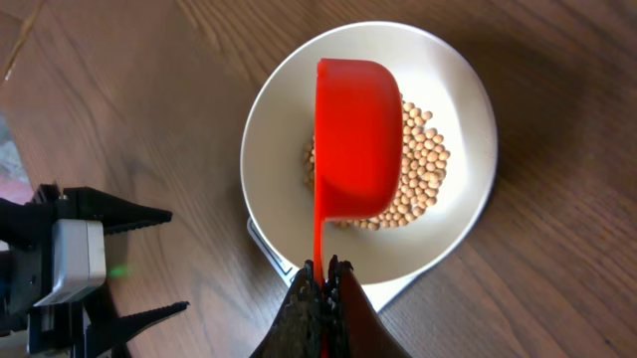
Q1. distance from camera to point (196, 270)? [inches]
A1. 15.3 in

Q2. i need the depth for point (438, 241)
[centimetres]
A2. 19.1 cm

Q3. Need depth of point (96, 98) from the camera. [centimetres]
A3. 52.8 cm

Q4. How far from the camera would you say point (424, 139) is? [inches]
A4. 9.4 in

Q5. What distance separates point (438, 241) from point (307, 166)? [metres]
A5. 0.127 m

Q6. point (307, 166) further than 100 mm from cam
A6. yes

